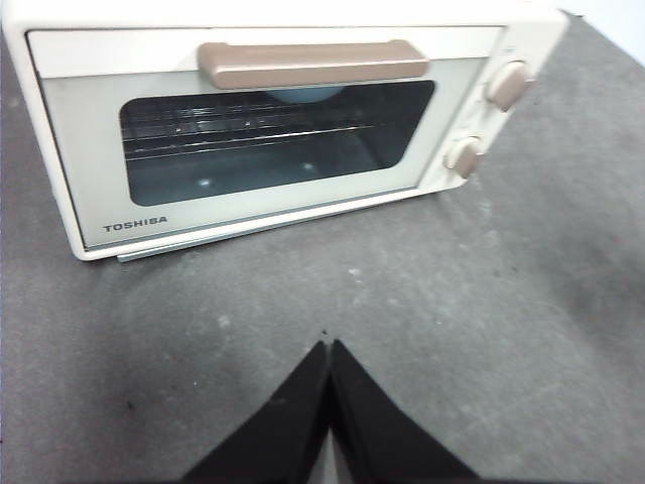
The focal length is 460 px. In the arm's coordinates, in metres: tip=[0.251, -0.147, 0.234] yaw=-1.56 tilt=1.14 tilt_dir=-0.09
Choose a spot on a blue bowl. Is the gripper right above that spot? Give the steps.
Blue bowl: at (302, 96)
Spot straight below the gripper: below the image
Offset right in the image ≈ -0.010 m
Offset up in the image ≈ 0.215 m
Image right, in the arm's axes = (cos(yaw), sin(yaw)) = (cos(-1.56), sin(-1.56)) = (0.011, -1.000)
Image up, in the arm's axes = (-sin(yaw), cos(yaw)) = (1.000, 0.011)
Move = offset right × image right + offset up × image up = -0.010 × (0.011, -1.000) + 0.215 × (1.000, 0.011) = (0.215, 0.012) m
Target = tip + move = (0.251, -0.147) + (0.215, 0.012) = (0.466, -0.135) m
Length of the move = √(0.215² + 0.012²) = 0.215 m
Lined up (within 0.02 m)? 0.215 ≥ 0.02, so no
